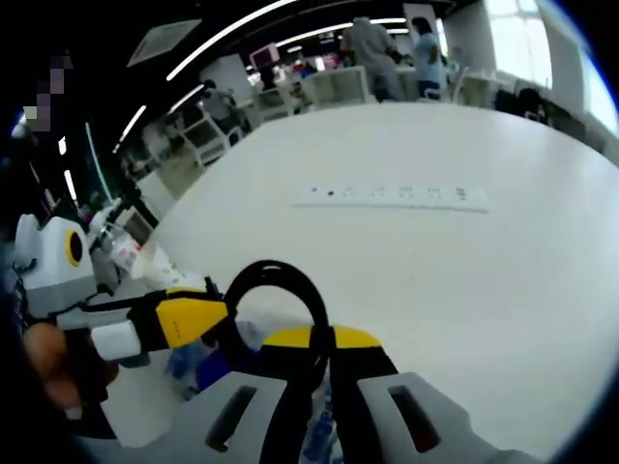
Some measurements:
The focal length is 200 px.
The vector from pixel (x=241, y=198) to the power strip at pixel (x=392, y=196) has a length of 11.3 inches.
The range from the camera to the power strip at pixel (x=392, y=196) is 10.7 inches.
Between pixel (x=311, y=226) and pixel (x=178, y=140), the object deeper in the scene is pixel (x=178, y=140).
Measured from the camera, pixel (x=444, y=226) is 8.4 inches away.
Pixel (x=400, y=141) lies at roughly 15.0 inches from the camera.
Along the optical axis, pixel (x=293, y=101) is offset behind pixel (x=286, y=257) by 75.4 inches.
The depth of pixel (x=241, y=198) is 15.3 inches.
